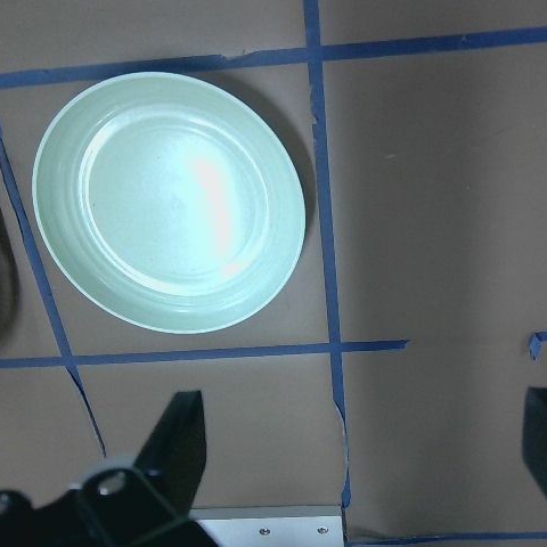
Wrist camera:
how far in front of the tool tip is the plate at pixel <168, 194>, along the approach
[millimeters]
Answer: About 249mm.
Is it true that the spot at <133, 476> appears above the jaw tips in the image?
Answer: No.
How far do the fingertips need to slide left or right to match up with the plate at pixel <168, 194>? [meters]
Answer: Looks like 0.133m to the left.
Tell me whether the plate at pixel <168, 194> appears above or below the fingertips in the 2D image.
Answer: In the 2D image, the plate at pixel <168, 194> is above the fingertips.
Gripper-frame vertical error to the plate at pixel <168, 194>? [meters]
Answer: It's 0.046m up.
